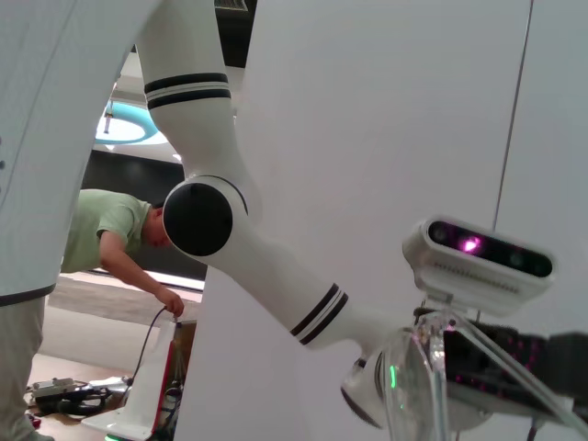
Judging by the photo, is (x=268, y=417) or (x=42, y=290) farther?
(x=268, y=417)

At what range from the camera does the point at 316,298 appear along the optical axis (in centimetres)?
45.2

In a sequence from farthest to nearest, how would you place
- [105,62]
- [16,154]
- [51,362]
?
1. [51,362]
2. [105,62]
3. [16,154]

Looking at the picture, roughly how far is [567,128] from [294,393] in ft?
1.63

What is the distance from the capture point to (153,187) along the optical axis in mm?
3819

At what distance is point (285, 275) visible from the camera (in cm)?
44.6

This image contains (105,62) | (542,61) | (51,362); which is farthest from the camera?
(51,362)

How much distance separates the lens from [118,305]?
4112 mm

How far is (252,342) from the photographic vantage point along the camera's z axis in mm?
771

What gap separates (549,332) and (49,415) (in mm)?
2629

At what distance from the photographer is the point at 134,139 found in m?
3.37

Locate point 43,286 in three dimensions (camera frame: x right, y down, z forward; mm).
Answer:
(-126, 31, 275)

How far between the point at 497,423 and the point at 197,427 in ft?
1.31

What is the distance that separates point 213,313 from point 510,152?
0.46 metres

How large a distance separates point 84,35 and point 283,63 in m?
0.56

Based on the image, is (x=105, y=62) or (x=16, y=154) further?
(x=105, y=62)

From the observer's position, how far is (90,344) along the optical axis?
145.64 inches

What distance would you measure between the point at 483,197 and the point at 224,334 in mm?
396

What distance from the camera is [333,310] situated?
0.45 m

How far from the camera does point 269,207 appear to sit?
775 millimetres

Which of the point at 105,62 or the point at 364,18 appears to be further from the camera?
the point at 364,18

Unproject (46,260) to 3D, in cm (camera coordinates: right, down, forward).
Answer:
(-12.3, 1.8, 27.3)

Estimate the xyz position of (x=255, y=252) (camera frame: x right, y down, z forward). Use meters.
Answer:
(-0.035, 0.024, 0.439)
